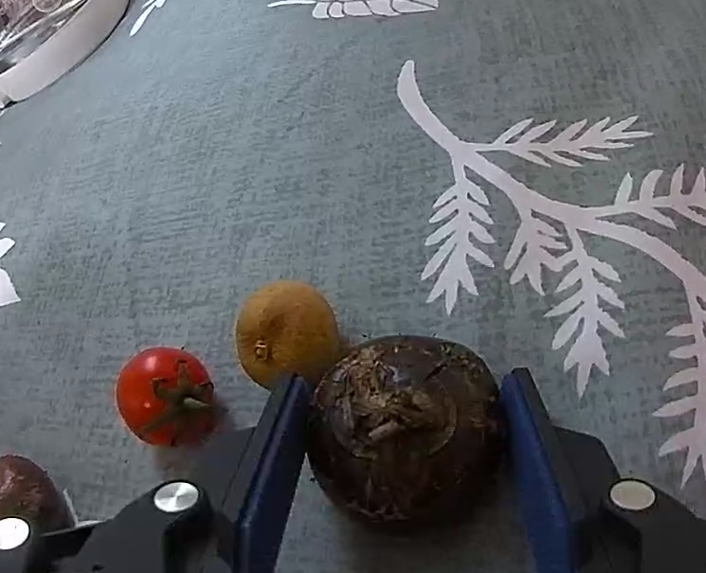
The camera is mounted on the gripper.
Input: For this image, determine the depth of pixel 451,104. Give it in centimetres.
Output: 18.8cm
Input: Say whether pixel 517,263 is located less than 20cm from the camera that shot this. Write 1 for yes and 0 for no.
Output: 1
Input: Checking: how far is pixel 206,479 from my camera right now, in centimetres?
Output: 8.8cm
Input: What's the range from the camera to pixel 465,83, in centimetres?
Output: 19.2cm
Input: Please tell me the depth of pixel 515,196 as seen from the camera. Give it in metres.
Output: 0.156m
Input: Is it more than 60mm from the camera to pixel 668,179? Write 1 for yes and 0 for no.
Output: 1
